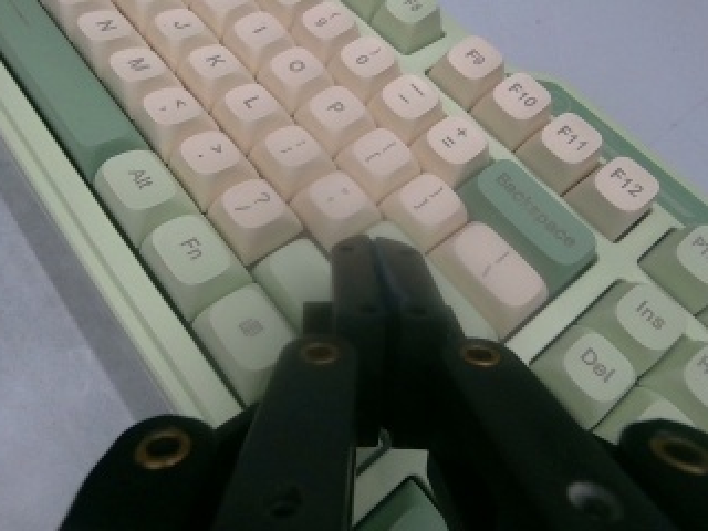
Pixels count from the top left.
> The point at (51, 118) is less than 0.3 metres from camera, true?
yes
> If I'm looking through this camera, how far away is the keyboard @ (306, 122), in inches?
Roughly 5.3 inches from the viewpoint.
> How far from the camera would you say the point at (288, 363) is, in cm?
6.8 centimetres from the camera.
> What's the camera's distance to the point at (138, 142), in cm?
The point at (138, 142) sits about 12.2 centimetres away.
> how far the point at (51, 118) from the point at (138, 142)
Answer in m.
~0.025 metres
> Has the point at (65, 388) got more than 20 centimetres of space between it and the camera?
no
